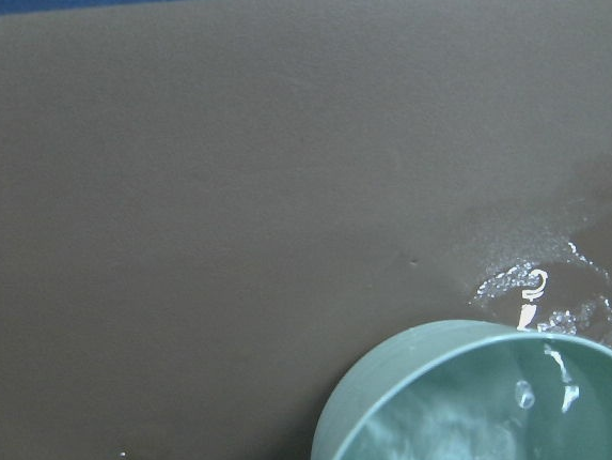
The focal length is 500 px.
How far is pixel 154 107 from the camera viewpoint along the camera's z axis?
150 millimetres

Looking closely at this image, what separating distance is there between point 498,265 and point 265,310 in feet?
0.281

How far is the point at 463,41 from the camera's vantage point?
16.7cm

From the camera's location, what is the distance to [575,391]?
0.569ft

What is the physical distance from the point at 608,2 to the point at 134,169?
170 mm

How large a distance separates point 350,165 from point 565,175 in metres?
0.080

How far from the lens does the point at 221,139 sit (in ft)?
0.511

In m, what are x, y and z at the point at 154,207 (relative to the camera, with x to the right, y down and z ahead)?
(-0.047, -0.007, 0.154)

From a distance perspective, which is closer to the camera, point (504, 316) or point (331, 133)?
point (331, 133)

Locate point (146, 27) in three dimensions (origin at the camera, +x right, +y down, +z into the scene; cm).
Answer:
(-4.7, -6.0, 14.7)

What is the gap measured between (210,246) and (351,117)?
0.204 ft

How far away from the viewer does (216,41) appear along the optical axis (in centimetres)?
15.1

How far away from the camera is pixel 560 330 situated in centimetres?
19.1

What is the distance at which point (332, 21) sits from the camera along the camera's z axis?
157 millimetres

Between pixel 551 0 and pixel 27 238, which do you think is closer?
pixel 27 238

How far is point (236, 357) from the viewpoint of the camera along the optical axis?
167 millimetres

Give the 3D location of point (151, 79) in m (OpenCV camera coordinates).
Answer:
(-0.046, -0.045, 0.149)

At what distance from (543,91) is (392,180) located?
0.203ft

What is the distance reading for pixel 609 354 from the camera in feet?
0.540

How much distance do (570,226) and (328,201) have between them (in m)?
0.092
